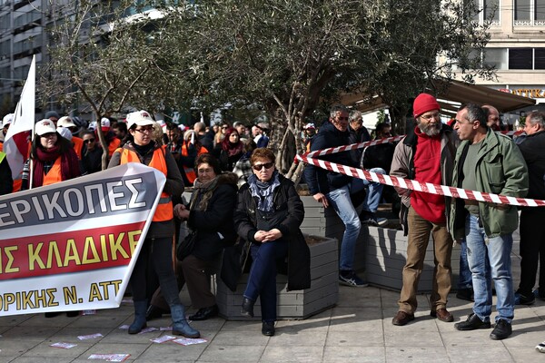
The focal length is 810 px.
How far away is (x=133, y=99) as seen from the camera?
11016mm

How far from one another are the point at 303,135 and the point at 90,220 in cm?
558

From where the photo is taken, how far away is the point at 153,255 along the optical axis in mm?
6652

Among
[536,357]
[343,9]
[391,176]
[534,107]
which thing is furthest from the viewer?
[534,107]

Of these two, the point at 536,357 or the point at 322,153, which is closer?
the point at 536,357

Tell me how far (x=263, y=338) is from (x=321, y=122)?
696 centimetres

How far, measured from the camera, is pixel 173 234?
6.96 meters

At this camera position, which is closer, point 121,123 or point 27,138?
point 27,138

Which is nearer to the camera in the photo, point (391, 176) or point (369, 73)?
point (391, 176)

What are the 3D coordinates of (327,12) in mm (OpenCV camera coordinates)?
(571, -1760, 8398)

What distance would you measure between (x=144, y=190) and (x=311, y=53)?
2998mm

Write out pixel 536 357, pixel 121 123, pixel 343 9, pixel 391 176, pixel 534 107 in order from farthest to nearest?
pixel 534 107, pixel 121 123, pixel 343 9, pixel 391 176, pixel 536 357

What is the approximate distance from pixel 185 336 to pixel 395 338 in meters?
1.69

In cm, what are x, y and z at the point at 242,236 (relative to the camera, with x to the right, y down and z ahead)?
(-25, 46, 677)

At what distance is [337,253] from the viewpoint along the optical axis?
7.62 m

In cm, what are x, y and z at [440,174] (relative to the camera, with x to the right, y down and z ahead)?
(140, -6, 677)

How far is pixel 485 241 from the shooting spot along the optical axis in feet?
20.9

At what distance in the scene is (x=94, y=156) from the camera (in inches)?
437

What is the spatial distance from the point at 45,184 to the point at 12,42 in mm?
64050

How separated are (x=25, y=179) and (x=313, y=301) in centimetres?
284

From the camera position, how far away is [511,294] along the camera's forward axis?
21.0 ft

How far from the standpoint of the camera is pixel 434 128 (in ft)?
22.0

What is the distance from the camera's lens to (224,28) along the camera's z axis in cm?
862
